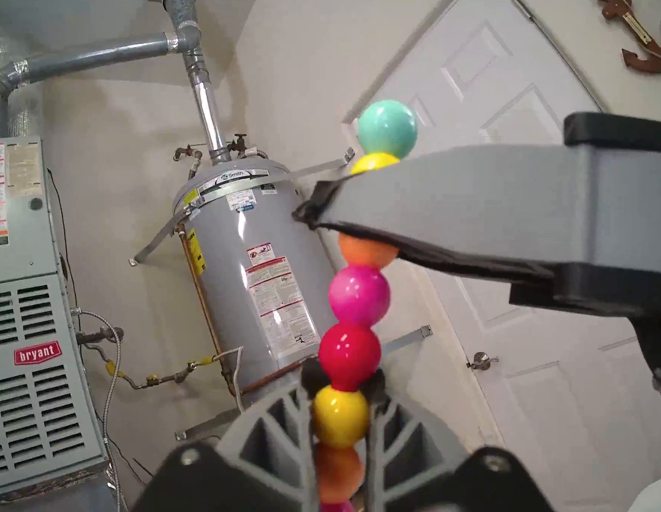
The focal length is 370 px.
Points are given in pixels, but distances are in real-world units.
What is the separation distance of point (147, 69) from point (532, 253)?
2.858m

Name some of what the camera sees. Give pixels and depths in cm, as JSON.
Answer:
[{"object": "marker", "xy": [352, 327], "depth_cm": 10.0}]

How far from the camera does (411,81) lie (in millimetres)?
1417

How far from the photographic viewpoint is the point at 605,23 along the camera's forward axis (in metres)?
0.812

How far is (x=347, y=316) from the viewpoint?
3.93 inches

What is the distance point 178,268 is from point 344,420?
1984 millimetres

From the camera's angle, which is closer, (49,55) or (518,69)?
(518,69)

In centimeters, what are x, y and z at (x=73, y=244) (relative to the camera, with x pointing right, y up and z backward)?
(-125.0, 6.9, -169.5)

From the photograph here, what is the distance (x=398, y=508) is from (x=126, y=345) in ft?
6.059

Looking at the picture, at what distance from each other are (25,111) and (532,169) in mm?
1829

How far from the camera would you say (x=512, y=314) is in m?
1.199

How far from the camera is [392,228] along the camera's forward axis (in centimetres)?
8.2

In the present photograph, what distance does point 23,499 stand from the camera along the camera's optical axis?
757 mm

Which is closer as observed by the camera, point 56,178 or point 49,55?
point 49,55

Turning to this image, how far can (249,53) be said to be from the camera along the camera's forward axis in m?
2.310

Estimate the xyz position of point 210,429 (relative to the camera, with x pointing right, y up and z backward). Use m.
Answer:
(-0.518, -0.735, -1.477)

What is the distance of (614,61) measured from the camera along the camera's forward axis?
2.690 feet

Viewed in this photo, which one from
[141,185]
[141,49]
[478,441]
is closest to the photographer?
[478,441]
